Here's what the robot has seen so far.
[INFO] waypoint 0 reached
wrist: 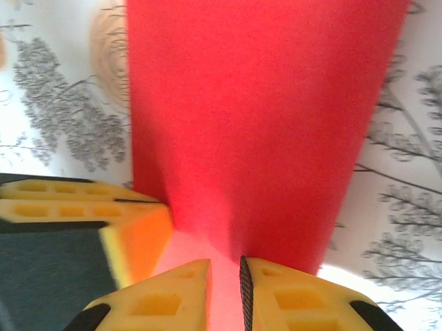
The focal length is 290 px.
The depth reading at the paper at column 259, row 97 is 0.083 m.
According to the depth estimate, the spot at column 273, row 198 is 0.092 m from the camera.
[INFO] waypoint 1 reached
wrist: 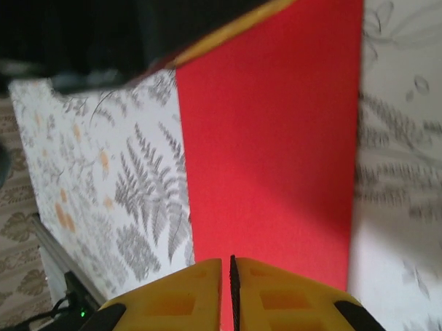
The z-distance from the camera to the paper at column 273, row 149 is 0.116 m.
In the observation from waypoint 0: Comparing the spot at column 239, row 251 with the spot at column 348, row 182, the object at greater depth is the spot at column 239, row 251.
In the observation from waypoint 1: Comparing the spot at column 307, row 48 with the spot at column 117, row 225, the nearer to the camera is the spot at column 307, row 48.
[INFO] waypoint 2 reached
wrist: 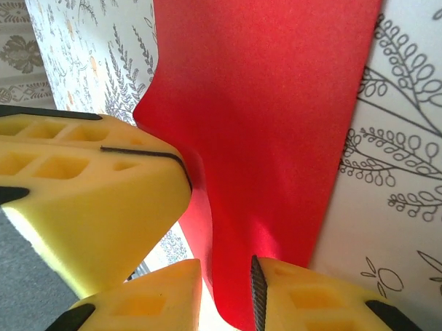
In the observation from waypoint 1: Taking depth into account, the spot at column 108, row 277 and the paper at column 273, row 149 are 0.286 m apart.
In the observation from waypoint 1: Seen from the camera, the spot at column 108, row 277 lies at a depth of 0.322 m.
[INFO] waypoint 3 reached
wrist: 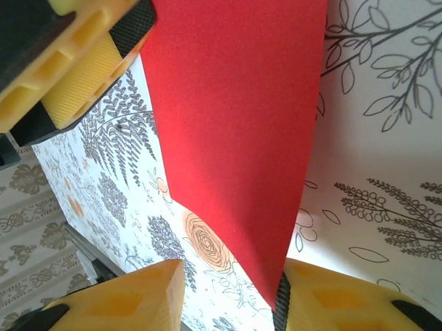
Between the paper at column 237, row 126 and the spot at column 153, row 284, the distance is 0.056 m.
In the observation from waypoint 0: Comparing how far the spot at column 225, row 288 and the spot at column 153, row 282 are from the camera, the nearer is the spot at column 153, row 282.
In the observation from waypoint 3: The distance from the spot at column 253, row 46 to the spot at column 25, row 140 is 0.095 m.
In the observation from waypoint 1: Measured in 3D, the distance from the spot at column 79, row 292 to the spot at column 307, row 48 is 0.451 m.
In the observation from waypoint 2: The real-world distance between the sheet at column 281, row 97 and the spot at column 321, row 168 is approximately 0.021 m.
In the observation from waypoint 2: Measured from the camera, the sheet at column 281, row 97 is 0.075 m away.
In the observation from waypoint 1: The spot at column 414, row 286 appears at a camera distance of 0.092 m.
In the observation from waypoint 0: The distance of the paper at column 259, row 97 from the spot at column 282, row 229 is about 0.043 m.
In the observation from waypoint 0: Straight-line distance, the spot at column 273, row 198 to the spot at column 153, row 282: 0.043 m.
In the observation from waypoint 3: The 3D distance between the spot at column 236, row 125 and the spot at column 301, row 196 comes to 0.033 m.
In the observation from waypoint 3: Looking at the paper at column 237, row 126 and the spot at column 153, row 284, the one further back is the paper at column 237, row 126.
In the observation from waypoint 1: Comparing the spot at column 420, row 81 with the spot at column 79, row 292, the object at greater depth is the spot at column 79, row 292.
